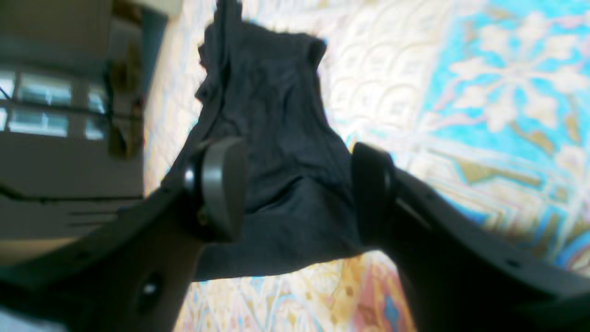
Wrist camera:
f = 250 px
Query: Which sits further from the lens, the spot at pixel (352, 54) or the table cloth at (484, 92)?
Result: the spot at pixel (352, 54)
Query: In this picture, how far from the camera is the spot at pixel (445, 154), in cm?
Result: 15.4 centimetres
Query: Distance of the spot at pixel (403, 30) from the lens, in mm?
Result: 180 millimetres
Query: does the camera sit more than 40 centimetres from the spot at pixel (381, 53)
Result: no
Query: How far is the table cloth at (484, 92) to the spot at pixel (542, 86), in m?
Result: 0.024 metres
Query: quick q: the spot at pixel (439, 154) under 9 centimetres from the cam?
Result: no
